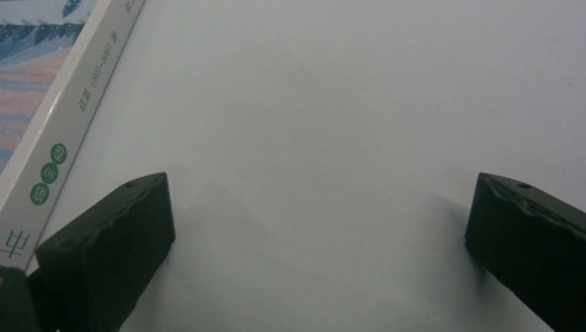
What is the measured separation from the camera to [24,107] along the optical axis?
3.90 inches

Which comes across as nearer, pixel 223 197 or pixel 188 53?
pixel 223 197

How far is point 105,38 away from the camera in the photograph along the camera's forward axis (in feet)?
0.397

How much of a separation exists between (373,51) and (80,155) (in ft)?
0.408

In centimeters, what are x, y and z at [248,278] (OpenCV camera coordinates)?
(-1.3, 3.4, 9.1)

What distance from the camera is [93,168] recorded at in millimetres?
107

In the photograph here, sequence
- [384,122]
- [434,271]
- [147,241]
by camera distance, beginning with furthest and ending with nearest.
[384,122] > [434,271] > [147,241]

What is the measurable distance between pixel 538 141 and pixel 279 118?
0.319 ft

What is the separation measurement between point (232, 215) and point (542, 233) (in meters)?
0.080

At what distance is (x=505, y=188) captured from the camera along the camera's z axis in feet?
0.232

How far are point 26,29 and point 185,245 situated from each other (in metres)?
0.103

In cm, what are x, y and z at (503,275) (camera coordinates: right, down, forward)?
(5.0, 2.6, 7.1)

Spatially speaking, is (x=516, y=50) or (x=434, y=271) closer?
(x=434, y=271)

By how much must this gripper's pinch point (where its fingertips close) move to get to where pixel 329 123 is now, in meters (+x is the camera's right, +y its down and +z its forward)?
(0.005, -0.022, 0.003)

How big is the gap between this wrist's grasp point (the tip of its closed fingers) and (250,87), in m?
0.047

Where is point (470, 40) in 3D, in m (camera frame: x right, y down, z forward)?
(0.081, -0.056, 0.135)

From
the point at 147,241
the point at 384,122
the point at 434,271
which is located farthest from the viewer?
the point at 384,122

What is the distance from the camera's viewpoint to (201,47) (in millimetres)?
133

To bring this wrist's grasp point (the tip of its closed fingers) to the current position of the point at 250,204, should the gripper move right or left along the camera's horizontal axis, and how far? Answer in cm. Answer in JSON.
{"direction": "left", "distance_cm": 2.3}

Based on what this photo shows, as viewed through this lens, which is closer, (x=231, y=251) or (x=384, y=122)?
(x=231, y=251)

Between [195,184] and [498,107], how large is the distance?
0.393 feet

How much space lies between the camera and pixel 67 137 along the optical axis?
104mm

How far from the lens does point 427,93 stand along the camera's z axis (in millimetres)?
121

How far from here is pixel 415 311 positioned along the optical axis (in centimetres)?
8.7

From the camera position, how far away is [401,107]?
11.8cm

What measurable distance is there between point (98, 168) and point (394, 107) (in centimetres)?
11.3

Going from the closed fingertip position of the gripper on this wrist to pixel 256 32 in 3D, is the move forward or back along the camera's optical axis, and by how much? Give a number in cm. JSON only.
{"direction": "forward", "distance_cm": 2.4}
